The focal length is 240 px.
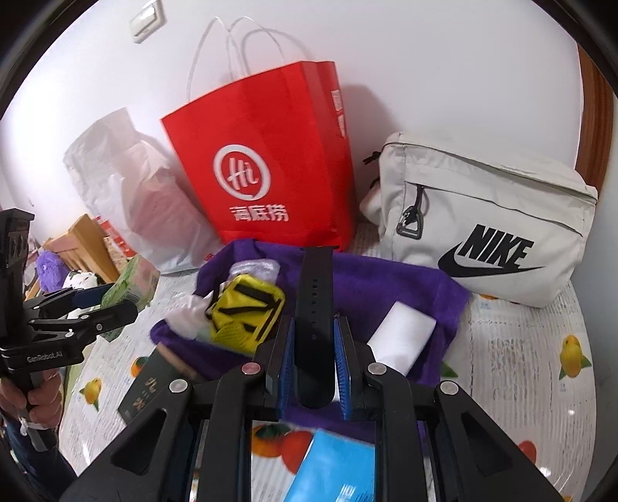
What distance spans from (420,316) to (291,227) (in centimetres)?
20.5

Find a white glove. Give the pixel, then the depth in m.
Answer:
(189, 317), 0.252 m

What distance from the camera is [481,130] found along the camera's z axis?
0.266 meters

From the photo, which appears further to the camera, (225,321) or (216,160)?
(216,160)

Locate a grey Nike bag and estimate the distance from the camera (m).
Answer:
(483, 228), 0.213 m

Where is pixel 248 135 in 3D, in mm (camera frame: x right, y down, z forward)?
(-75, -147, 240)

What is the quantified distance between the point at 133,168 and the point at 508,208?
20.13 inches

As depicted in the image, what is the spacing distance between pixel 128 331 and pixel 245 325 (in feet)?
0.966

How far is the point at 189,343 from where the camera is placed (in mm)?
280

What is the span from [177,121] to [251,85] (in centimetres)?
13.1

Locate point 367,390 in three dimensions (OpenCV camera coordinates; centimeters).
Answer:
(1.7, 4.2, 6.9)

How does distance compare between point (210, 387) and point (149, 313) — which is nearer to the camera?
point (210, 387)

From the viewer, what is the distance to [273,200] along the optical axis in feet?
0.997

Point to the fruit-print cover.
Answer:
(522, 367)

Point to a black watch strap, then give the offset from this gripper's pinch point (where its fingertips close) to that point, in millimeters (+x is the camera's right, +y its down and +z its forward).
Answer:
(315, 301), offset (0, -15, -2)

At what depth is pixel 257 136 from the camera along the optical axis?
0.239 meters

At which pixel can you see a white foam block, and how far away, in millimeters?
(402,332), 214 millimeters

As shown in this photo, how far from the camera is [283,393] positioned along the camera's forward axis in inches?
2.79

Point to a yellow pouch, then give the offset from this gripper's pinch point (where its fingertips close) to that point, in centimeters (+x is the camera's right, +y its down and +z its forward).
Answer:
(247,313), offset (-8.1, 2.4, 14.2)

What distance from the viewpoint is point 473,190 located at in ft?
0.689

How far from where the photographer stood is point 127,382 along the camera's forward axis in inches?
10.32

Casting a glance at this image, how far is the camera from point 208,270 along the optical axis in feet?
1.139

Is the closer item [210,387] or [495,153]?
[210,387]
